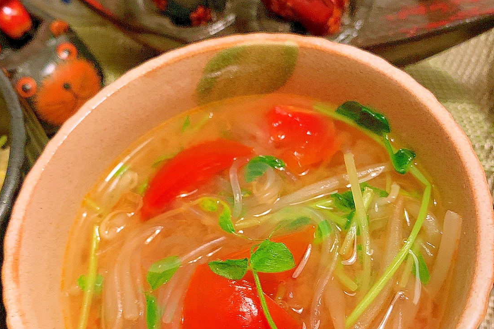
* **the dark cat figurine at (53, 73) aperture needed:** 34 mm
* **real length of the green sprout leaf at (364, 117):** 16 mm
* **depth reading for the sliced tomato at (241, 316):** 167 mm
